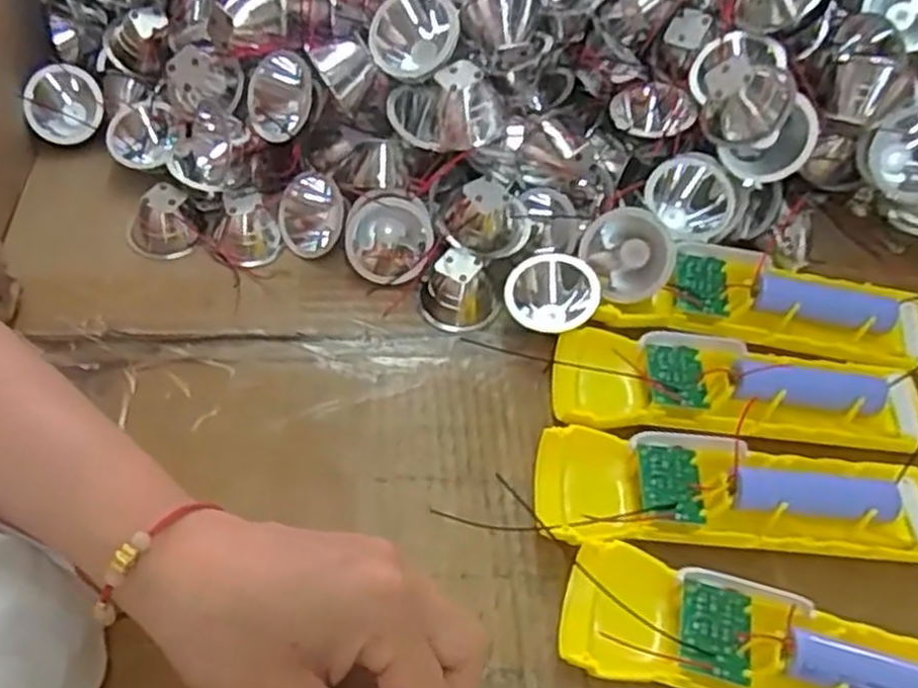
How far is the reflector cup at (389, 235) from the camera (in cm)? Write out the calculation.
Edge pixels: (389, 194), (389, 289)
Actual size ≈ 5.1 cm
Size in pixels = 289 − 194 = 95 px
Focal length ≈ 780 px
Depth = focal length × actual size / size in pixels = 780 × 5.1 / 95 = 41.9 cm
